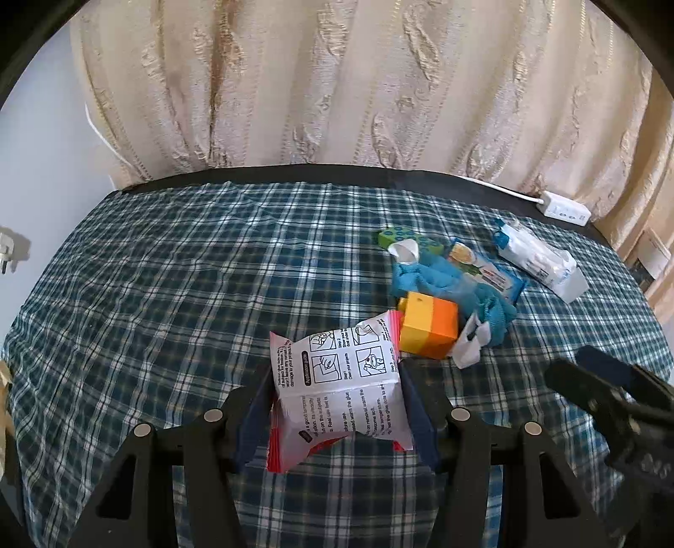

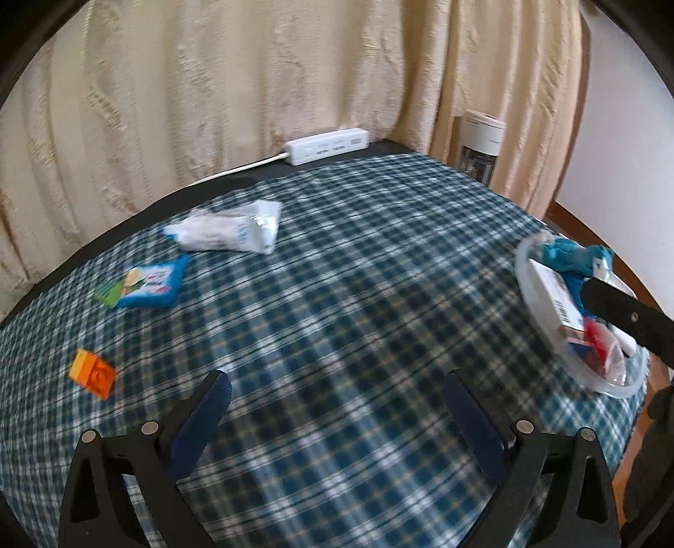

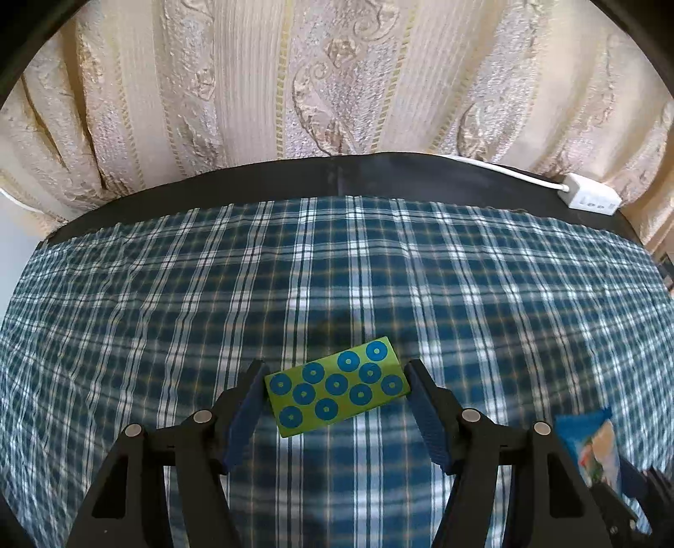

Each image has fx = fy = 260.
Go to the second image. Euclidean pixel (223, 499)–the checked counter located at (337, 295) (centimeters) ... 19.0
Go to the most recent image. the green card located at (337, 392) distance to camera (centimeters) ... 10.4
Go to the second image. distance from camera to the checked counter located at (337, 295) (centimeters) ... 23.1
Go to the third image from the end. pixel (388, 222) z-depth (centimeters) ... 29.0
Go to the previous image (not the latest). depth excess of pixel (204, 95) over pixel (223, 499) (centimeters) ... 16.1
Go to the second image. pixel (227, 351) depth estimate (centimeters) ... 19.5
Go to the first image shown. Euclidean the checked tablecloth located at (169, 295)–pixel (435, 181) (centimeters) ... 40.8
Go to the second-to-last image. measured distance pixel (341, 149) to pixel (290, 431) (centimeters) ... 50.4
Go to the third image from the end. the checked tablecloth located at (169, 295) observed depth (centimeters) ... 20.5
